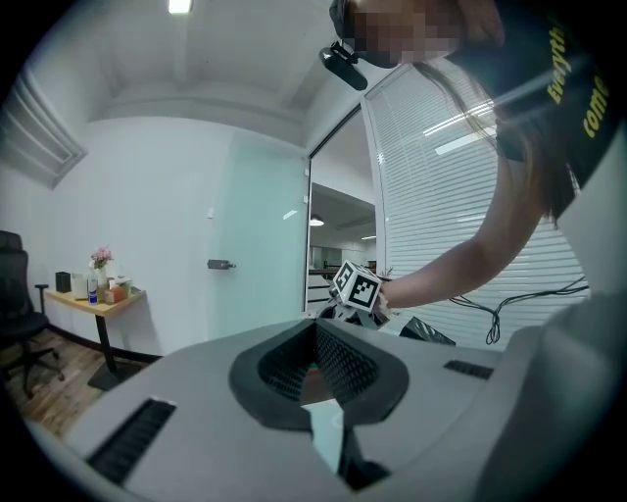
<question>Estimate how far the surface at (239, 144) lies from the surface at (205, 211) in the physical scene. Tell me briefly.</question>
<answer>The Euclidean distance from the surface at (205, 211) to the surface at (239, 144) measures 0.809 metres.</answer>
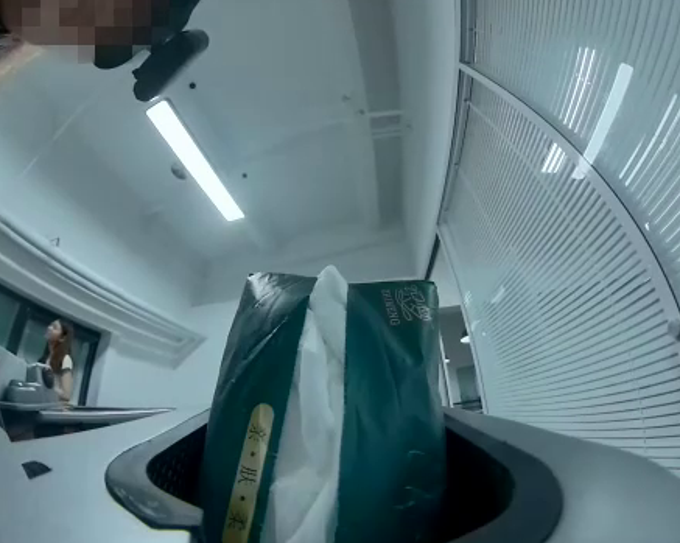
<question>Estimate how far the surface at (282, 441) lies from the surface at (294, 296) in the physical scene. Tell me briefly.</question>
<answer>The Euclidean distance from the surface at (294, 296) to the surface at (282, 441) measures 0.055 metres.</answer>
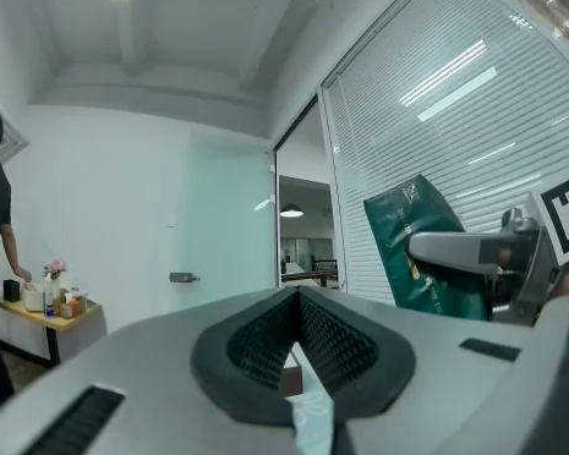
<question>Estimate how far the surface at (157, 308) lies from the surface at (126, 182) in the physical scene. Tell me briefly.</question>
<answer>The Euclidean distance from the surface at (126, 182) to the surface at (157, 308) measures 1.116 metres.</answer>
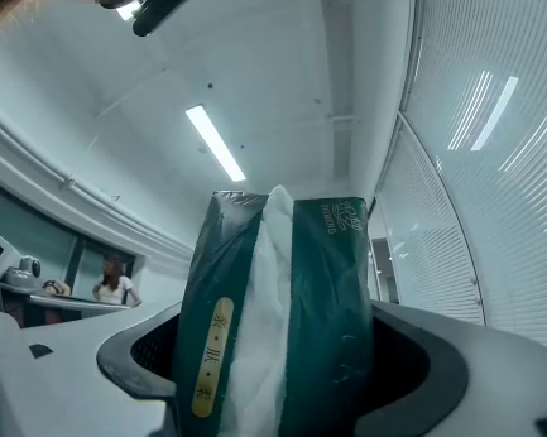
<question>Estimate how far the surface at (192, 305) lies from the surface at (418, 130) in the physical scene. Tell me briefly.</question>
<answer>The Euclidean distance from the surface at (418, 130) to the surface at (192, 305) measures 1.506 metres.</answer>
